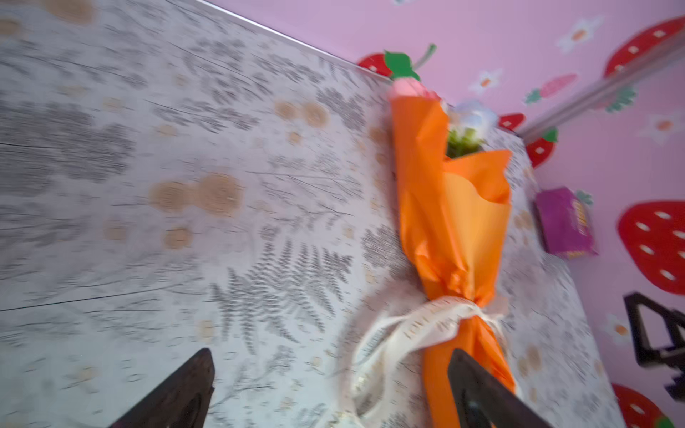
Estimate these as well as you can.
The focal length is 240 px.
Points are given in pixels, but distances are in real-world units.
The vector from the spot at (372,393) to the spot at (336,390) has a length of 44 millimeters.
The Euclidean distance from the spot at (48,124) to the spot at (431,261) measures 401 millimeters.
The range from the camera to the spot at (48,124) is 201 millimeters.
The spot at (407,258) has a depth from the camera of 337 millimeters.
